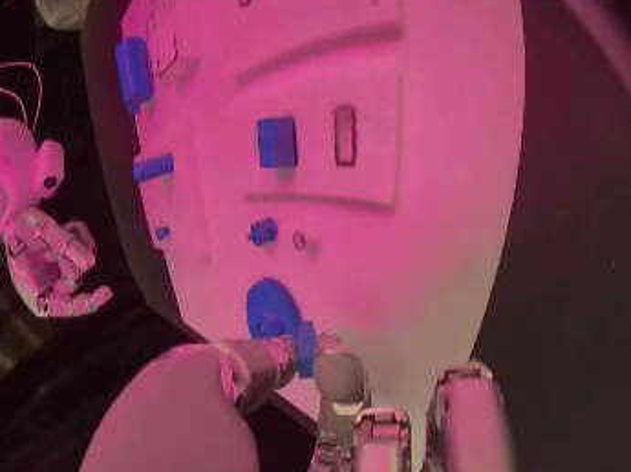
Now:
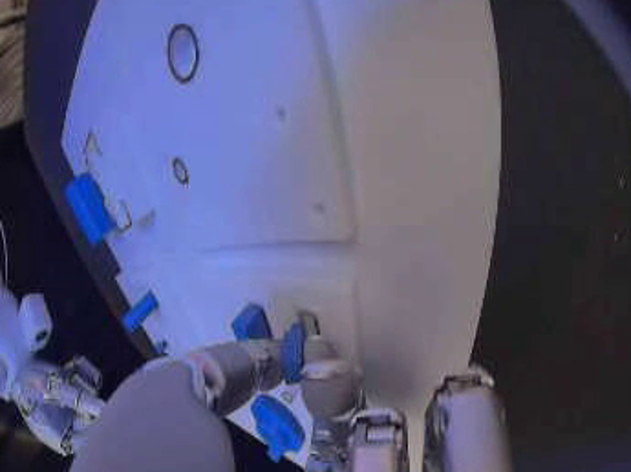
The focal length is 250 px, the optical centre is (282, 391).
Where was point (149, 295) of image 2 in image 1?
[167, 156]
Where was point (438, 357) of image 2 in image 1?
[484, 207]
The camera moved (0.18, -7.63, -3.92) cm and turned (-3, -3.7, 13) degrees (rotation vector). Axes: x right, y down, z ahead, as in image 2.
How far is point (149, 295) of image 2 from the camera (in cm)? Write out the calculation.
Match in image 1: (167, 156)
Lens distortion: too large to triangulate
Depth ≈ 21.6 cm
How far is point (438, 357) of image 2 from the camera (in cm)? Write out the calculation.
Match in image 1: (484, 207)
Lens distortion: too large to triangulate
Depth ≈ 10.8 cm
